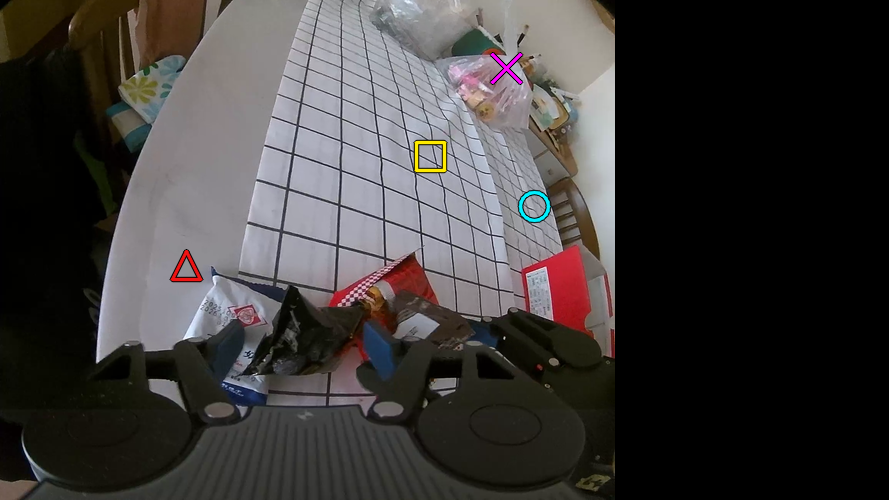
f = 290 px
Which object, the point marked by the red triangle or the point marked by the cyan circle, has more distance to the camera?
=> The point marked by the cyan circle.
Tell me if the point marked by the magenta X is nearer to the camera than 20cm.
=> Nope.
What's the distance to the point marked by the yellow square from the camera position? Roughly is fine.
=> ~32cm.
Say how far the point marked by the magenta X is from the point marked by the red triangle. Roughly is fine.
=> ~63cm.
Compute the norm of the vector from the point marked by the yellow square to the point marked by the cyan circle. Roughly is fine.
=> ~33cm.
